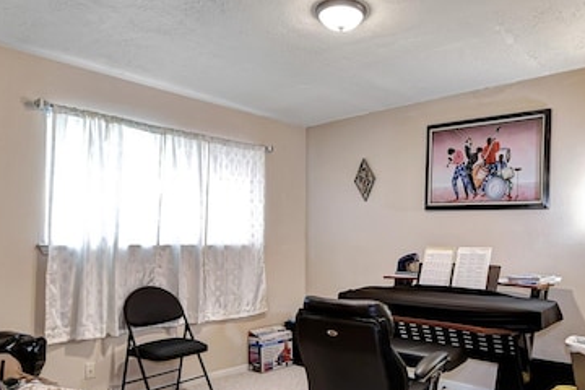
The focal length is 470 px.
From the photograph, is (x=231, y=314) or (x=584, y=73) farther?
(x=231, y=314)

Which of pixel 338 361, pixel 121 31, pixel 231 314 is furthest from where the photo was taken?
pixel 231 314

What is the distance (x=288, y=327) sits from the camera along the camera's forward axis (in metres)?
4.87

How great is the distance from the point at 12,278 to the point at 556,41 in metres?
3.90

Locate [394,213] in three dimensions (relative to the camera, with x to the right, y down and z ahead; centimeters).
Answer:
(99, 19, 443)

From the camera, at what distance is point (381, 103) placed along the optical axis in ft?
14.6

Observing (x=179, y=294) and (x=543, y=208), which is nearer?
(x=543, y=208)

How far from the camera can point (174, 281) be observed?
13.7 feet

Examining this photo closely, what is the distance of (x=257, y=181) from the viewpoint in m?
4.80

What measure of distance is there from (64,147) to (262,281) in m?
2.07

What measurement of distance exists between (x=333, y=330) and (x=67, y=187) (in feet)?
7.96

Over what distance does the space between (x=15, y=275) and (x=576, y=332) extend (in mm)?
3953

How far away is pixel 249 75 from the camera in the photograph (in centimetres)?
383

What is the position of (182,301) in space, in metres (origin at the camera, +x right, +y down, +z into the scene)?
(-0.93, 0.94, 4.19)

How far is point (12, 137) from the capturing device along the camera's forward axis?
3.48 m

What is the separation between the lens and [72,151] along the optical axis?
3.69 metres

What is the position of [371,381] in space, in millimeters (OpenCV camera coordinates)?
(367, 862, 2063)

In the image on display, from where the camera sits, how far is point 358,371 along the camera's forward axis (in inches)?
82.4

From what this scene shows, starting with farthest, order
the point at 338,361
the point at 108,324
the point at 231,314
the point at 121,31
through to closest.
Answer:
the point at 231,314
the point at 108,324
the point at 121,31
the point at 338,361

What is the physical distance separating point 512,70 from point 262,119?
8.24ft

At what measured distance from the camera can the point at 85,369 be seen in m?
3.64

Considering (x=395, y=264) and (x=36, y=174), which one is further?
(x=395, y=264)

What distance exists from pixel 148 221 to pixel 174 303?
0.70 meters
